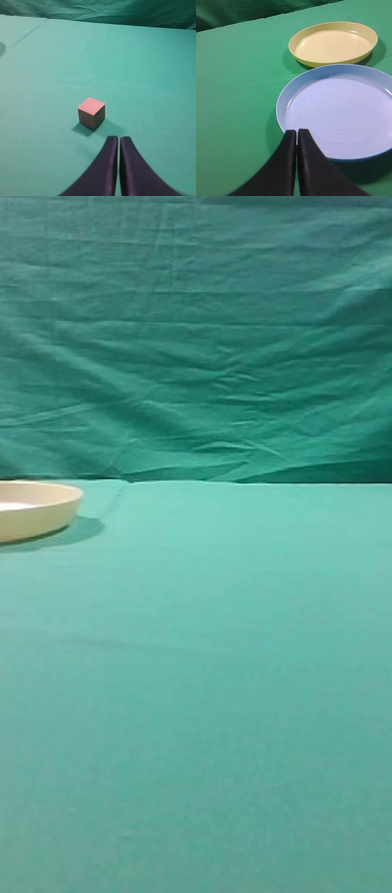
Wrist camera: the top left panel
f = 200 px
Looking at the image, does the cube near (91, 113) sit to the right of the end effector? Format: JSON
Answer: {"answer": false}
Please estimate how far the cube near (91, 113) lies ahead of the gripper tips along its pointing axis. [cm] Format: JSON
Answer: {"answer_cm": 15.3}
